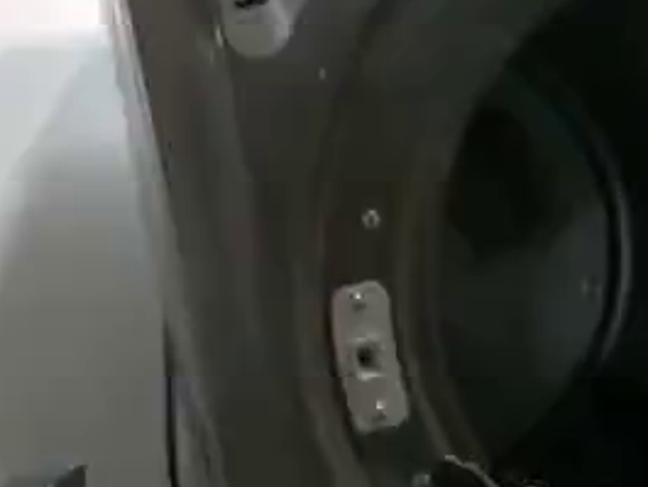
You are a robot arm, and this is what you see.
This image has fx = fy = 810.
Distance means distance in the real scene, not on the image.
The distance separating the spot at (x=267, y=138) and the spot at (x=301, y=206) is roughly 53 millimeters.
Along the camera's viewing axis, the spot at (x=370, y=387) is 581 millimeters out.
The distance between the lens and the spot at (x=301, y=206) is 568 millimeters.
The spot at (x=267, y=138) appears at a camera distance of 563 millimeters.
